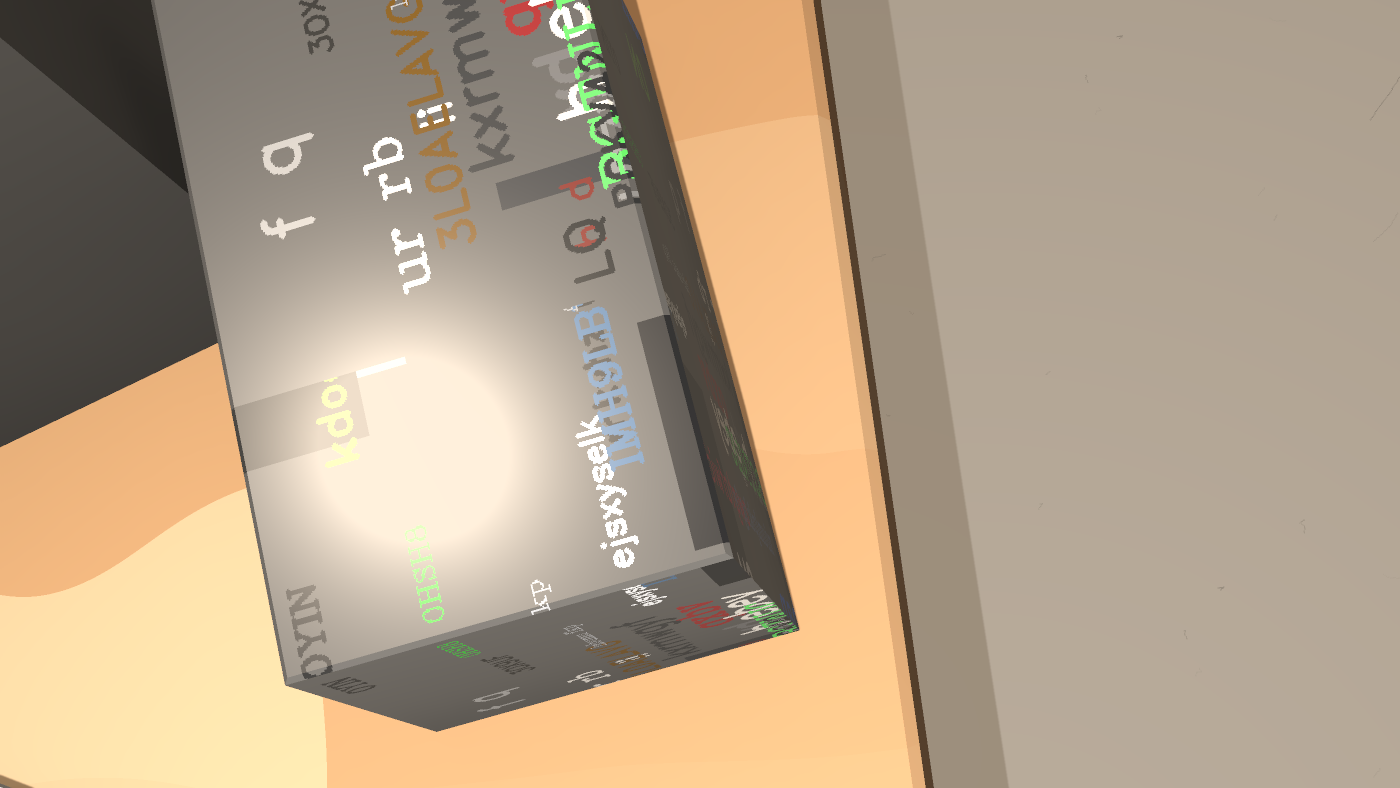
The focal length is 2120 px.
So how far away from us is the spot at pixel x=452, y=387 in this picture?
about 29.8 cm
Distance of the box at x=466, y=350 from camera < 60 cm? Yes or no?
yes
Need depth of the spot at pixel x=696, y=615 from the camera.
about 31.9 cm
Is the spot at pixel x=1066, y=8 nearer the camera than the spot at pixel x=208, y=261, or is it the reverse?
the spot at pixel x=208, y=261
